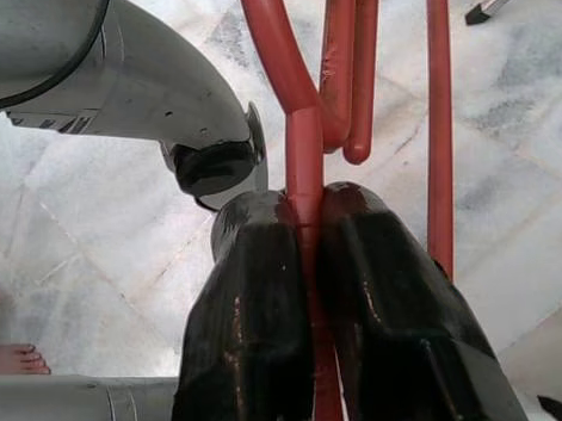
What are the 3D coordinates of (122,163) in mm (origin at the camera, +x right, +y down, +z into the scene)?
(-312, -91, 957)

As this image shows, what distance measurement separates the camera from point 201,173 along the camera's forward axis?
0.436m

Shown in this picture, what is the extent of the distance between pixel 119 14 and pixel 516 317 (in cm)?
65.7

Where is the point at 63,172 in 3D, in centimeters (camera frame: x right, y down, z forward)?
(-44.4, -7.8, 99.1)

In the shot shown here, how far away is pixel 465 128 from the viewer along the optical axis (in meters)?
0.800

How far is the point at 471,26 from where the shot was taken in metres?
0.851

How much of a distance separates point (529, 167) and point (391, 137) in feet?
0.712

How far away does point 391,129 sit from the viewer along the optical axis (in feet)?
2.723

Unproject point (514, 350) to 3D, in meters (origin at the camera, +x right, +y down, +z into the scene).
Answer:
(0.334, 0.200, 0.688)

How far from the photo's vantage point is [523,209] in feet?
2.431

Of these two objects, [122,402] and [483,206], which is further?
[483,206]

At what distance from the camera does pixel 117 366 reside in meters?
0.833

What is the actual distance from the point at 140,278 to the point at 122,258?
0.057 metres

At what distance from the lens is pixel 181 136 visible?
1.259 feet

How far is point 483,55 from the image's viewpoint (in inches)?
32.67

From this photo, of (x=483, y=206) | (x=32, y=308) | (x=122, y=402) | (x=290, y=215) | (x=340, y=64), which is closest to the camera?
(x=290, y=215)

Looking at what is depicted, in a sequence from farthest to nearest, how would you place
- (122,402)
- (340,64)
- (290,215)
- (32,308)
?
(32,308), (122,402), (340,64), (290,215)

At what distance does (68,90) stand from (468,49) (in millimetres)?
746

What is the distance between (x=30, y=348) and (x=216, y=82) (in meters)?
0.754

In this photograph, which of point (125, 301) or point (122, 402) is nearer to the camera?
point (122, 402)

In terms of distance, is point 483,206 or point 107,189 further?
point 107,189

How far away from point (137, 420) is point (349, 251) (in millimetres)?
187

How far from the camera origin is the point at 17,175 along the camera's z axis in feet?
3.353
